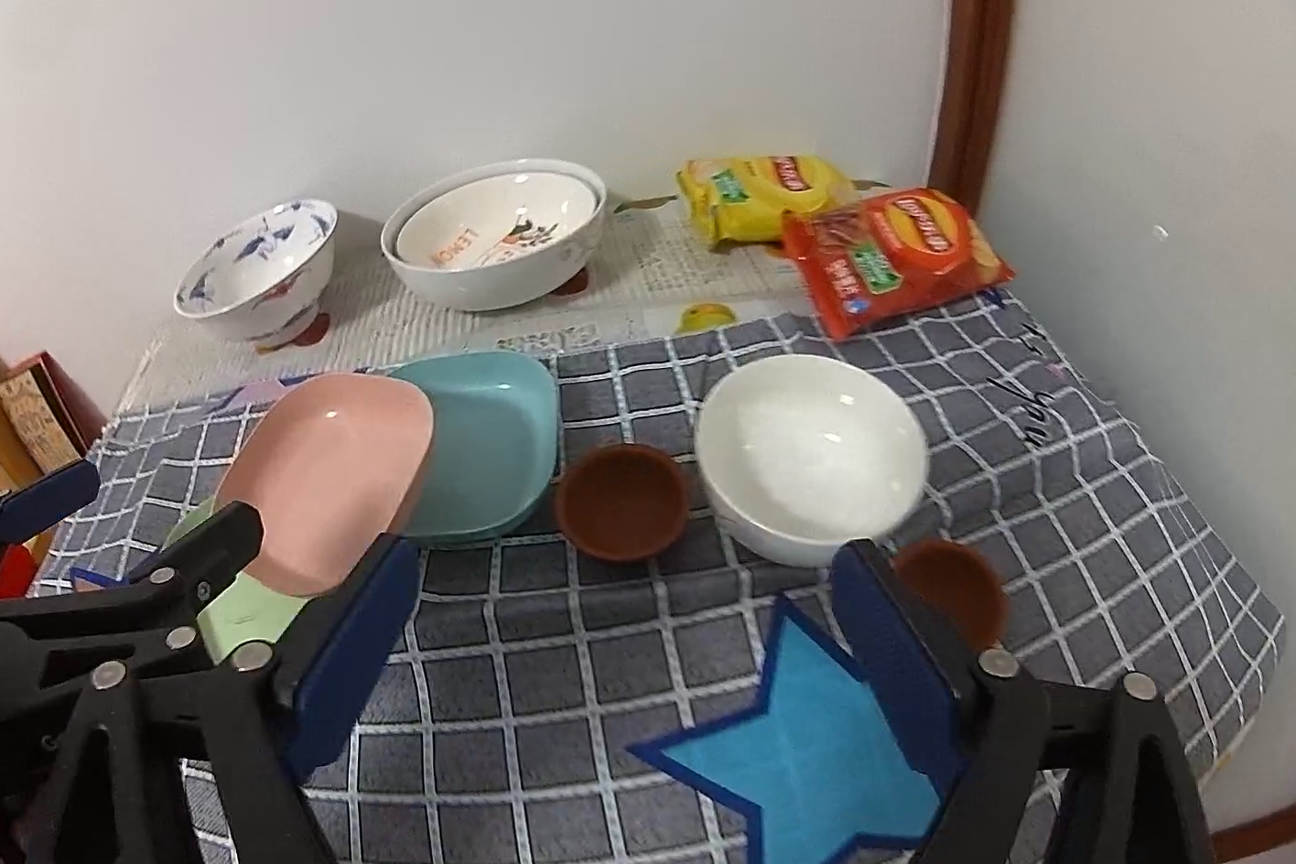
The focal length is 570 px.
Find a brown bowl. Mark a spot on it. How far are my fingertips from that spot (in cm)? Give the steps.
Where the fingertips would meet: pixel (628, 545), depth ≈ 12.9 cm
Brown bowl: pixel (624, 499), depth ≈ 30.7 cm
Forward = object depth − fingertip depth = 30.7 − 12.9 = 17.8 cm
Right of the fingertips ≈ 0.0 cm
Down from the fingertips ≈ 2.4 cm
Distance = √(forward² + right² + down²) = √(17.8² + 0.0² + 2.4²) = 18.0 cm
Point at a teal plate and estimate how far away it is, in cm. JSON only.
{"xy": [492, 453], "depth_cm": 35.1}
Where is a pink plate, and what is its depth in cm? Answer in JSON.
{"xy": [335, 461], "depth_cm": 31.2}
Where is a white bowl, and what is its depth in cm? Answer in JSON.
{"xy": [813, 458], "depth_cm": 30.8}
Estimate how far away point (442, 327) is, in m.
0.45
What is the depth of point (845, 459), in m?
0.30
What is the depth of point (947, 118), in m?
0.54
